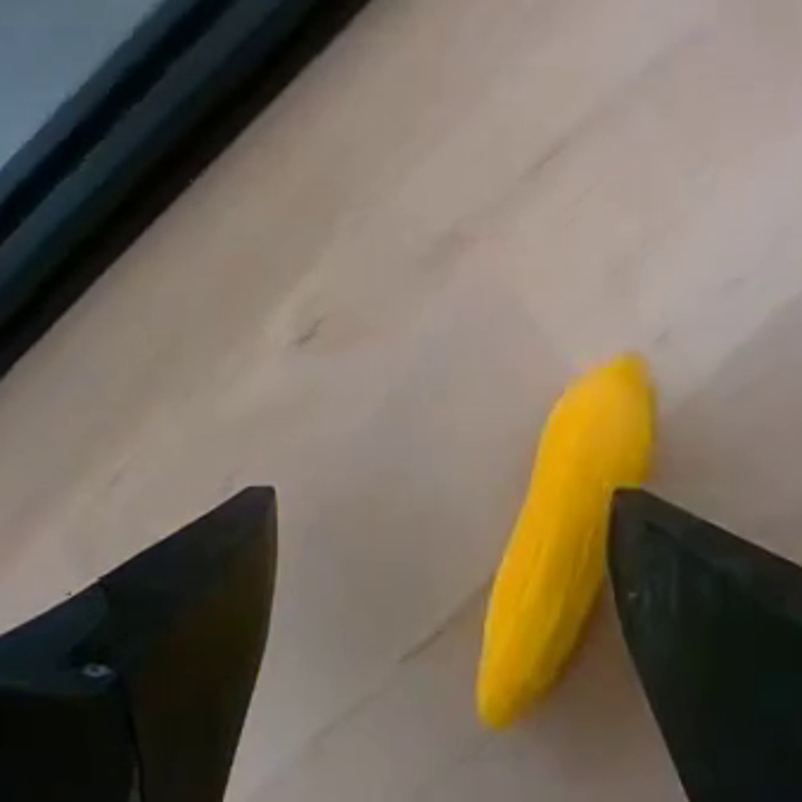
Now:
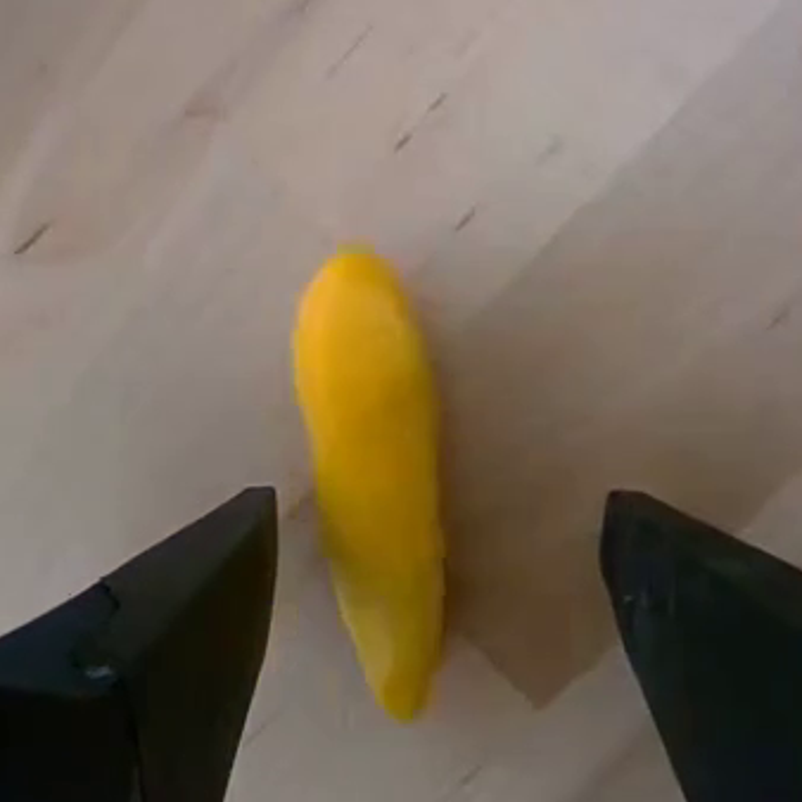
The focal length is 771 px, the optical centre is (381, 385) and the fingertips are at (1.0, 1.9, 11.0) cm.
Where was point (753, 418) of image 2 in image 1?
out of view
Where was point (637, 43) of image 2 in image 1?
out of view
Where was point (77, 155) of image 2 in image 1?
[353, 272]
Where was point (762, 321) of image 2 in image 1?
out of view
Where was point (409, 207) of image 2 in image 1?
[617, 324]
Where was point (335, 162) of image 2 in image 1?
[560, 286]
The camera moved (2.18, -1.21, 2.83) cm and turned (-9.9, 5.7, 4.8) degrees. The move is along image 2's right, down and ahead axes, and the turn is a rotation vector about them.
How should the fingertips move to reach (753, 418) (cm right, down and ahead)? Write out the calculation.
Match in image 1: out of view, so can't triangulate
Depth: about 10.1 cm
Right of the camera = (x - centre x) * depth / focal length = (753 - 381) * 10.1 / 771 = 4.9 cm
Down from the camera = (y - centre y) * depth / focal length = (418 - 385) * 10.1 / 771 = 0.4 cm
From the fingertips = (right, down, depth) - fingertips = (4.9, 0.4, 10.1) - (1.0, 1.9, 11.0) = (3.9, -1.5, -0.9) cm
Between the fingers? maybe
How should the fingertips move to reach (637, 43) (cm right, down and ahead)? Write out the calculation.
Match in image 1: out of view, so can't triangulate
Depth: about 10.0 cm
Right of the camera = (x - centre x) * depth / focal length = (637 - 381) * 10.0 / 771 = 3.3 cm
Down from the camera = (y - centre y) * depth / focal length = (43 - 385) * 10.0 / 771 = -4.4 cm
From the fingertips = (right, down, depth) - fingertips = (3.3, -4.4, 10.0) - (1.0, 1.9, 11.0) = (2.3, -6.3, -1.0) cm
Between the fingers? no
